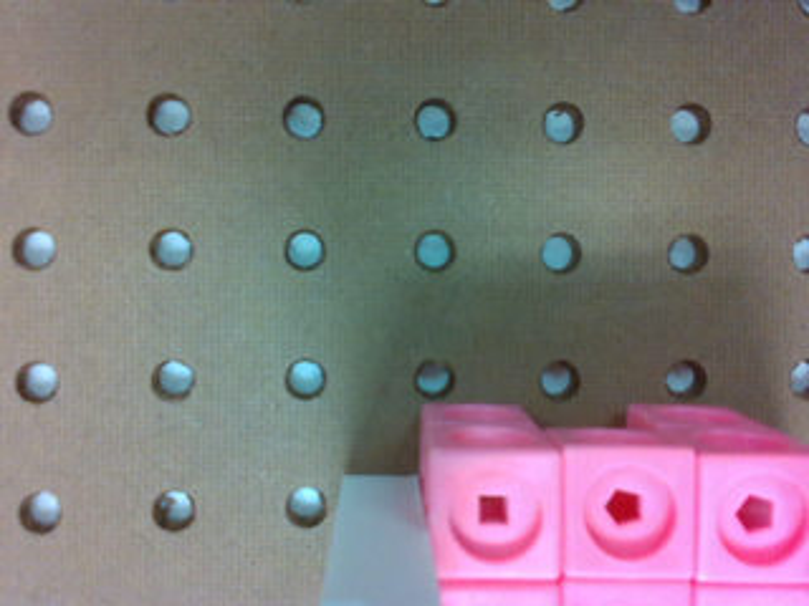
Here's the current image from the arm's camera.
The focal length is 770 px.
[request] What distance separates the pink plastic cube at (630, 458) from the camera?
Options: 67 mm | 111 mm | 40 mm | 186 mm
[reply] 111 mm
